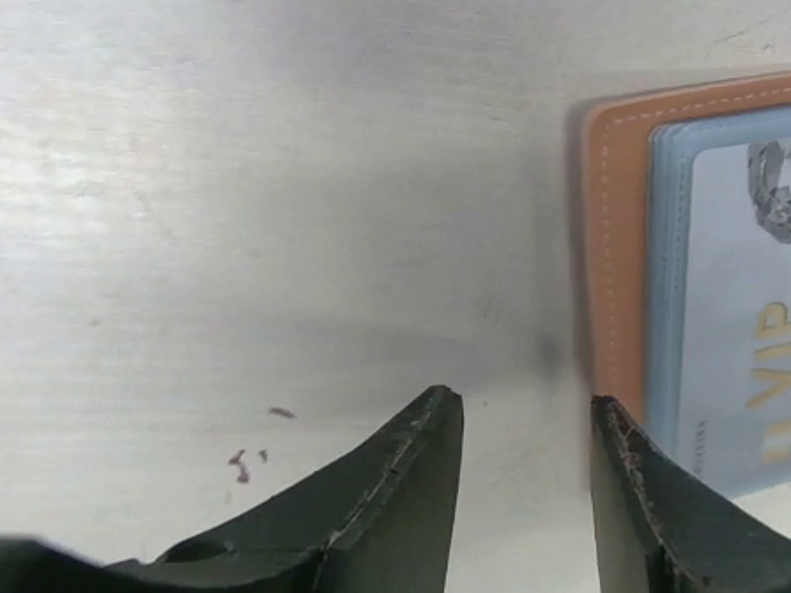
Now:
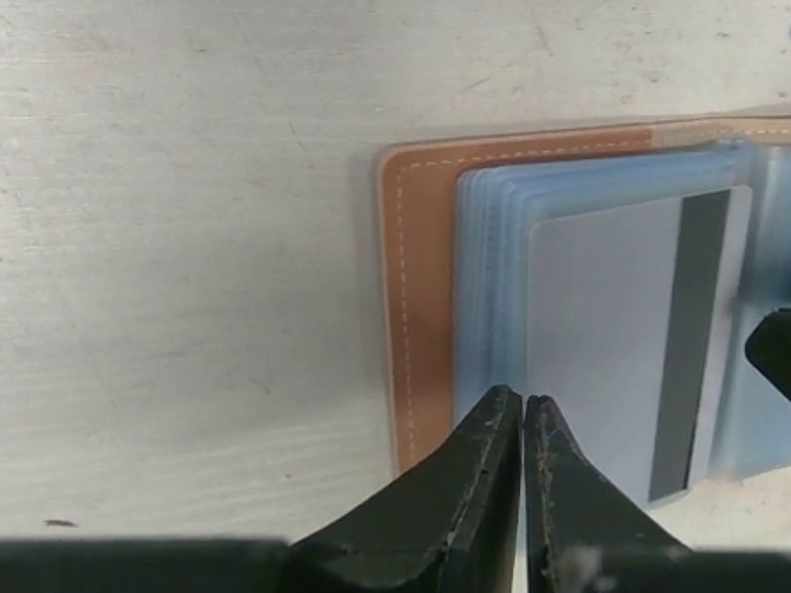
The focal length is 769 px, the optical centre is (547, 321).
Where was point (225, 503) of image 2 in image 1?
hidden
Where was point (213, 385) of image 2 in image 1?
[439, 300]
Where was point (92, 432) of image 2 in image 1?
[327, 328]
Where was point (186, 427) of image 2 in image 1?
[407, 338]
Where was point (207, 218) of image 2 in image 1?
[468, 135]
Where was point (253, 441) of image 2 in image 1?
[462, 363]
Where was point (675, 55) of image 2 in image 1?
out of view
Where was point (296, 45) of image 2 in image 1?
out of view
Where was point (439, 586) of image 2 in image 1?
on the gripper
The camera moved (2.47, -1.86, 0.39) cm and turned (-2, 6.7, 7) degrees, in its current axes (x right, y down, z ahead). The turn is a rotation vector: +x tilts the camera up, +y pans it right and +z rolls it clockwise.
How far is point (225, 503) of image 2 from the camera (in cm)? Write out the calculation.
Same point in image 1: hidden, so can't triangulate
Estimated depth ≈ 16.5 cm
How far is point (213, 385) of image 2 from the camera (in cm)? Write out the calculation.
Same point in image 1: (439, 300)
Lens distortion: small
Without the rotation = (439, 300) rotated by (2, -6.7, -7) degrees = (342, 292)
Disparity in x = 342 - 213 = 129 px
Pixels from centre = 342 - 547 = -205 px
Depth = (focal length × move right - pixels from centre × move ahead) / disparity = (769 × 2.47 - (-205) × 0.39) / 129 = (1899.43 - (-79.95)) / 129 = 1979.38 / 129 = 15.3 cm
